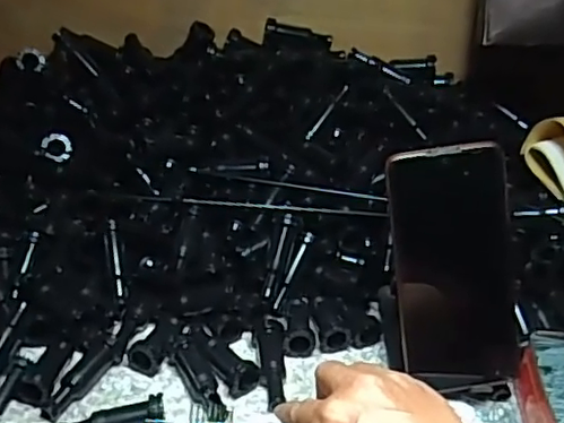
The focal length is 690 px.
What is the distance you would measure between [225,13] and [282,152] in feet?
0.579

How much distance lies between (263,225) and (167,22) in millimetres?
269

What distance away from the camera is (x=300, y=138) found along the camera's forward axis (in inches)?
24.05

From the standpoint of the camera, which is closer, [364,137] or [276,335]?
[276,335]

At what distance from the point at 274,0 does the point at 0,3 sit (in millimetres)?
291

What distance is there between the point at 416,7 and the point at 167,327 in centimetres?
39.1

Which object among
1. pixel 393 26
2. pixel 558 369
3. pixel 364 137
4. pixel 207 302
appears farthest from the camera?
pixel 393 26

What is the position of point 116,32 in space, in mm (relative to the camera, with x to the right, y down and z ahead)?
(-166, -181, 697)

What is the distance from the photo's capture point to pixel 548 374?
1.509ft

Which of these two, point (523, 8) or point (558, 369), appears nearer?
point (558, 369)

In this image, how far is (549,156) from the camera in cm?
58.5

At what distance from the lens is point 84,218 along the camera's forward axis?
21.51 inches

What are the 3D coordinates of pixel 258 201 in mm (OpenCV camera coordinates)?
(-19, -8, 563)

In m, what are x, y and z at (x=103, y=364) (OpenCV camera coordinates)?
(-0.125, 0.107, 0.486)

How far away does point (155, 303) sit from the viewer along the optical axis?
1.729 ft

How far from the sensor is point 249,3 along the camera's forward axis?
681 millimetres

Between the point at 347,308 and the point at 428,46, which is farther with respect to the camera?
the point at 428,46

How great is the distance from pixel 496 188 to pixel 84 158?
1.151ft

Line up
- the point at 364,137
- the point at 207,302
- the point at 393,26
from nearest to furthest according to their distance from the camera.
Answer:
the point at 207,302 → the point at 364,137 → the point at 393,26

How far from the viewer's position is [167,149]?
0.582 m

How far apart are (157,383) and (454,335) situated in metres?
0.209

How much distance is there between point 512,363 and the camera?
469mm

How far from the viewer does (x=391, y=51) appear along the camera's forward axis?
0.692m
